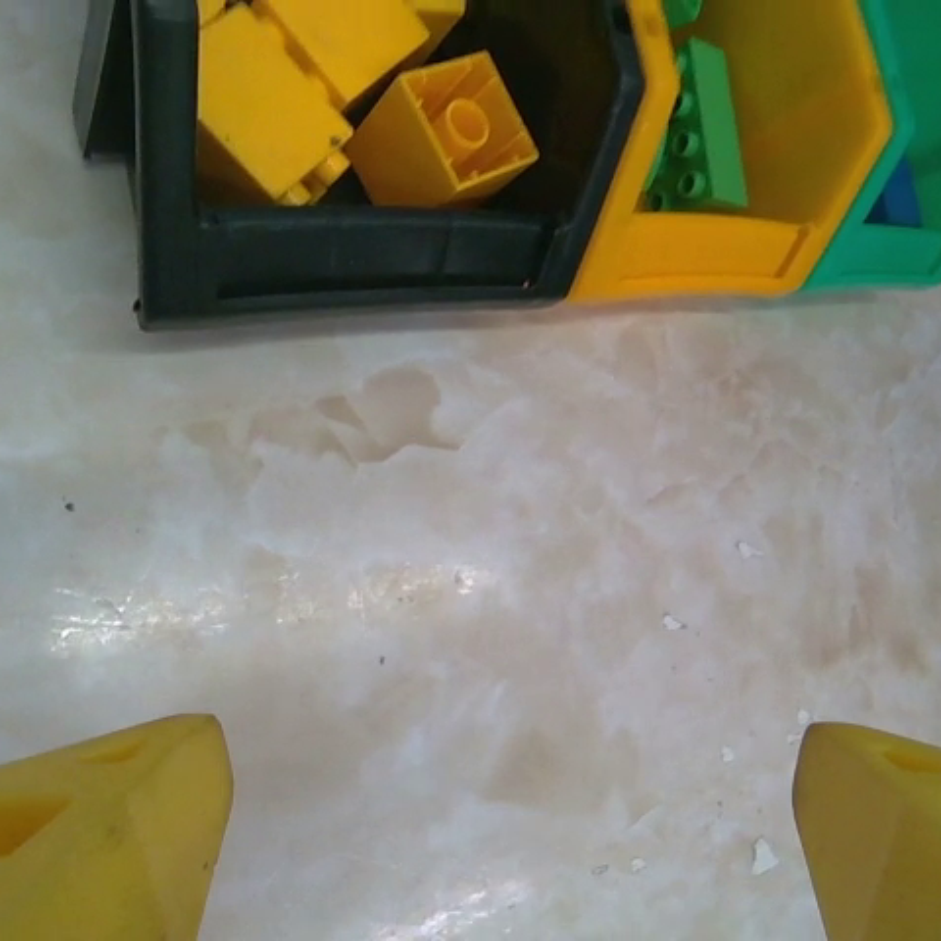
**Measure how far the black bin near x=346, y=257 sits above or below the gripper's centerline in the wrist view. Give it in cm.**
Go 3.8 centimeters up.

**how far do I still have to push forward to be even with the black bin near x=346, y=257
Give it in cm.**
It's 12.0 centimeters.

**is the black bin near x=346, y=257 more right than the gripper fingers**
No.

